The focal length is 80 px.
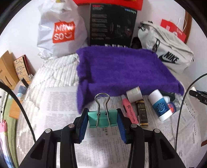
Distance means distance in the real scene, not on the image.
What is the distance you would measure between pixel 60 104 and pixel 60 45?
23.0cm

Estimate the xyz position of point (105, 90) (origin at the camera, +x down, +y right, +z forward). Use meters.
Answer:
(0.014, 0.004, 0.170)

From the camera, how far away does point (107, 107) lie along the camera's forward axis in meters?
0.17

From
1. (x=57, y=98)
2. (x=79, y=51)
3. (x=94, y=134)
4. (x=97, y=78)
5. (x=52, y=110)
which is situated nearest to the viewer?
(x=94, y=134)

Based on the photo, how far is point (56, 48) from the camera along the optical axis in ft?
0.85

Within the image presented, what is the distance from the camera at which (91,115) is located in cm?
10.1

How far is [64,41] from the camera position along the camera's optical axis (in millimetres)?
248

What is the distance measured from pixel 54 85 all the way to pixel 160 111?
0.28 meters

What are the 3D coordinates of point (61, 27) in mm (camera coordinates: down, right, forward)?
(-204, -148, 204)

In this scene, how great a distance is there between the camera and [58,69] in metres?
0.25

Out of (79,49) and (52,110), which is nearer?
(52,110)

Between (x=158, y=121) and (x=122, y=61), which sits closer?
(x=158, y=121)

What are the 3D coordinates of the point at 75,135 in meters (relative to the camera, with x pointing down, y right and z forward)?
(0.047, -0.026, 0.059)

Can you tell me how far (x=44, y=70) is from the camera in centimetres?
24.9

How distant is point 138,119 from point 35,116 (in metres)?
0.24

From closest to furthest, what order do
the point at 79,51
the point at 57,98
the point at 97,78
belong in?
1. the point at 57,98
2. the point at 97,78
3. the point at 79,51

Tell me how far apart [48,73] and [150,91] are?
1.073 ft

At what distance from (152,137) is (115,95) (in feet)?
0.45

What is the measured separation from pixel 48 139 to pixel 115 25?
0.41 meters

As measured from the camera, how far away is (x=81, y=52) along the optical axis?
0.880 feet

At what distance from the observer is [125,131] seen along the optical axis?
0.210 feet

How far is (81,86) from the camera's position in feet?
0.48

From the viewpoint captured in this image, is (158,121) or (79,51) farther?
(79,51)
